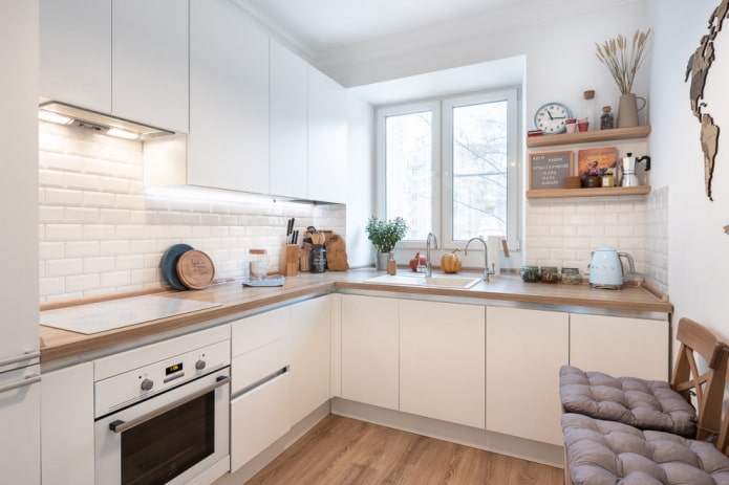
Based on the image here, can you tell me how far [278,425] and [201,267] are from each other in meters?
0.94

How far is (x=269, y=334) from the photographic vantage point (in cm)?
200

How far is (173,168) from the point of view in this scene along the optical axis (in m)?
1.89

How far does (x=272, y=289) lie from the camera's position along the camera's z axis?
7.25ft

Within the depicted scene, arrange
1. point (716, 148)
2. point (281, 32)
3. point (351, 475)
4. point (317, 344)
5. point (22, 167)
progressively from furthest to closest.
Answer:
point (281, 32)
point (317, 344)
point (351, 475)
point (716, 148)
point (22, 167)

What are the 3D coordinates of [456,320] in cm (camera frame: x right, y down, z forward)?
(51, 43, 223)

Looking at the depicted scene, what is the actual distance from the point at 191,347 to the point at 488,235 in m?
2.30

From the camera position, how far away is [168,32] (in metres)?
1.76

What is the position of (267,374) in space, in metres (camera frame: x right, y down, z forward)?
(-0.48, 0.66, 2.00)

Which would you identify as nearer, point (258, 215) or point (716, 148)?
point (716, 148)

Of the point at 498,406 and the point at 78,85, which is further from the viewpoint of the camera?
the point at 498,406

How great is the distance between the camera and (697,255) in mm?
1452

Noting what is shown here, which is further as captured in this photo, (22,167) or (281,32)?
(281,32)

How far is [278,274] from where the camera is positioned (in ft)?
9.50

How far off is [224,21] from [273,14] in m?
0.80

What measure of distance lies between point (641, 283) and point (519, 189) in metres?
1.05

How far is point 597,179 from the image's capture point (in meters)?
2.38

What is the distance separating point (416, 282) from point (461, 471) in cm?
117

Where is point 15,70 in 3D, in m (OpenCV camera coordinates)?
(-0.89, -0.44, 1.02)

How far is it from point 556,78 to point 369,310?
1908 millimetres

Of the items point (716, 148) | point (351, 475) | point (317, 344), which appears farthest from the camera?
point (317, 344)

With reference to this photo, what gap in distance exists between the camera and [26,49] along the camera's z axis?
1.04 metres

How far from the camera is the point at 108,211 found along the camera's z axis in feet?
6.03
